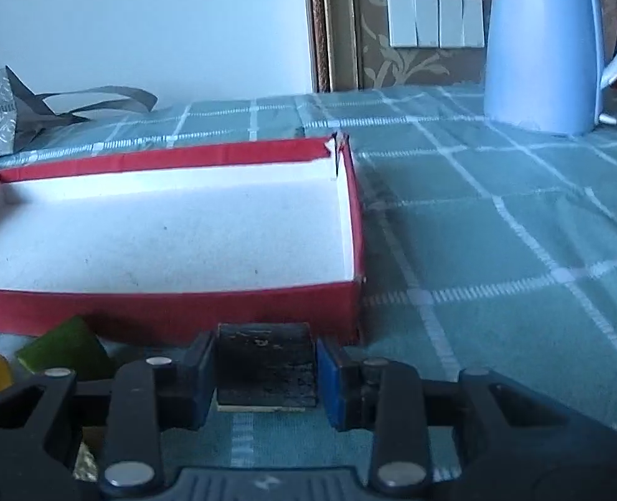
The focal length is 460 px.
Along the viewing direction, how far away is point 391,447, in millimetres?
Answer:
66
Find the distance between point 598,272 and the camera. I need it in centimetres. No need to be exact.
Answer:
24
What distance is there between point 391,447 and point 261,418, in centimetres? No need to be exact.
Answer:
12
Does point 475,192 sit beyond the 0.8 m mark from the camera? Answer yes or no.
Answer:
no
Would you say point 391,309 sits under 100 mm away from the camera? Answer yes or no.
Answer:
no
